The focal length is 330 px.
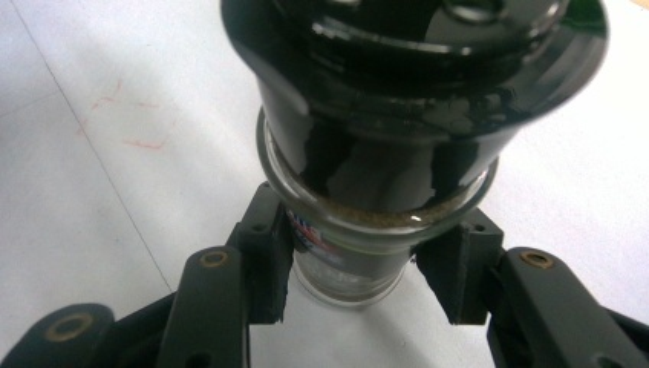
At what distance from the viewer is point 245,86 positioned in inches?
6.58

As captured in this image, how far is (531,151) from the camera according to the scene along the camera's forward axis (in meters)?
0.15

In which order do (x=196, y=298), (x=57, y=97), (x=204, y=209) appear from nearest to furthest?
(x=196, y=298)
(x=204, y=209)
(x=57, y=97)

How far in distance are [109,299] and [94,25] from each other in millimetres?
158

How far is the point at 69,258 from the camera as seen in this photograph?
125 mm

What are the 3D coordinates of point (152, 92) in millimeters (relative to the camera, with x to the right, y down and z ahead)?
(-85, -45, 165)

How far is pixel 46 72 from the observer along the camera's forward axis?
0.17 metres

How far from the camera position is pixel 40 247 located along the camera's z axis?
12.7 centimetres

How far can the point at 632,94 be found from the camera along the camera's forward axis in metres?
0.17

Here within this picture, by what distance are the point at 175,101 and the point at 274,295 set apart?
128 millimetres

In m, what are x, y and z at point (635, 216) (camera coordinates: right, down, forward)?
(0.128, 0.014, 0.136)

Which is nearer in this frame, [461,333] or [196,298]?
[196,298]

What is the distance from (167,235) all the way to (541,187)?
15.6 centimetres

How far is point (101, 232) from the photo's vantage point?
0.13 m

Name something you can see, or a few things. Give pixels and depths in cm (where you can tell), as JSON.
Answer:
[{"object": "white table", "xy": [115, 190], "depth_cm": 13.9}, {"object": "glass jar", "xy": [348, 259]}]

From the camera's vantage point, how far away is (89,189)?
13.9 centimetres

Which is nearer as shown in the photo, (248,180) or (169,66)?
(248,180)

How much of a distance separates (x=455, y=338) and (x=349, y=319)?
1.44 inches
